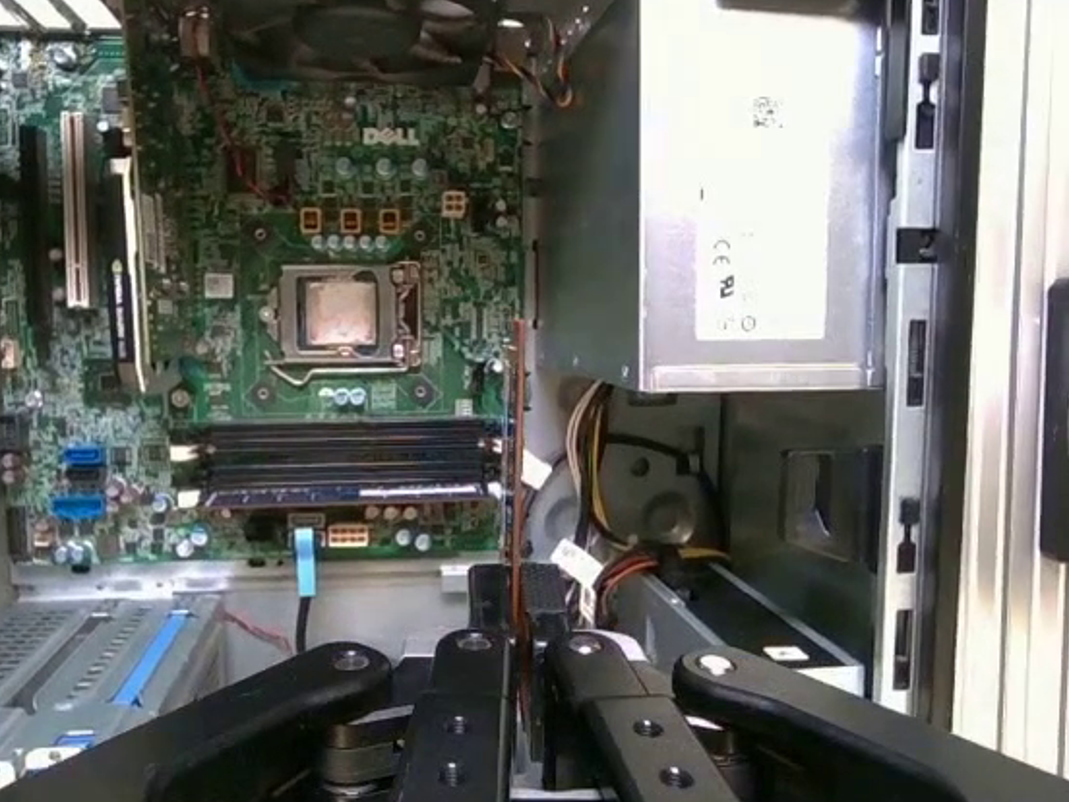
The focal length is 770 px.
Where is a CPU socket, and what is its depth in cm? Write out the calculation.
Position in the image: (332, 316)
Edges: (268, 321), (419, 316)
Apparent size = √((419 − 268)² + (321 − 316)²) = 151 px
Physical size ≈ 7.2 cm
Depth = focal length × physical size / apparent size = 770 × 7.2 / 151 = 36.7 cm
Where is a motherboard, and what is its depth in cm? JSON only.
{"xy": [264, 277], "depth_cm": 36.4}
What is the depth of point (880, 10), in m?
0.235
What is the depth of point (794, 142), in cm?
23.7
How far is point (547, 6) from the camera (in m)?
0.297
